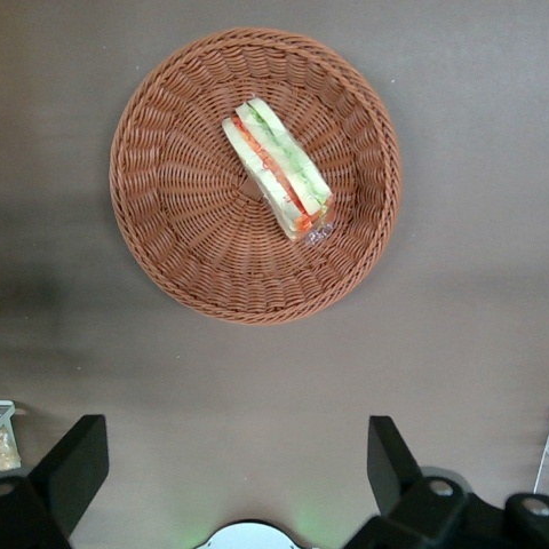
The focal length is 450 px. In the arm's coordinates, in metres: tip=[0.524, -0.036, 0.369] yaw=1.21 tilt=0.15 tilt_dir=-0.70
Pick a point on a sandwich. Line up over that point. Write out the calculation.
Sandwich: at (280, 168)
Spot straight below the gripper: (277, 232)
Offset right in the image ≈ 0.007 m
Offset up in the image ≈ 0.075 m
Image right, in the arm's axes = (cos(yaw), sin(yaw)) = (cos(1.21), sin(1.21)) = (0.353, 0.936)
Image up, in the arm's axes = (-sin(yaw), cos(yaw)) = (-0.936, 0.353)
Move = offset right × image right + offset up × image up = 0.007 × (0.353, 0.936) + 0.075 × (-0.936, 0.353) = (-0.068, 0.033) m
Target = tip + move = (0.524, -0.036) + (-0.068, 0.033) = (0.456, -0.003) m
Length of the move = √((-0.068)² + 0.033²) = 0.076 m
Already lined up (within 0.02 m)? 0.076 ≥ 0.02, so no
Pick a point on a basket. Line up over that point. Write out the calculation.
Basket: at (167, 216)
Spot straight below the gripper: (277, 232)
Offset right in the image ≈ -0.124 m
Offset up in the image ≈ 0.017 m
Image right, in the arm's axes = (cos(yaw), sin(yaw)) = (cos(1.21), sin(1.21)) = (0.353, 0.936)
Image up, in the arm's axes = (-sin(yaw), cos(yaw)) = (-0.936, 0.353)
Move = offset right × image right + offset up × image up = -0.124 × (0.353, 0.936) + 0.017 × (-0.936, 0.353) = (-0.060, -0.110) m
Target = tip + move = (0.524, -0.036) + (-0.060, -0.110) = (0.464, -0.146) m
Length of the move = √((-0.060)² + (-0.110)²) = 0.125 m
Already lined up (within 0.02 m)? 0.125 ≥ 0.02, so no
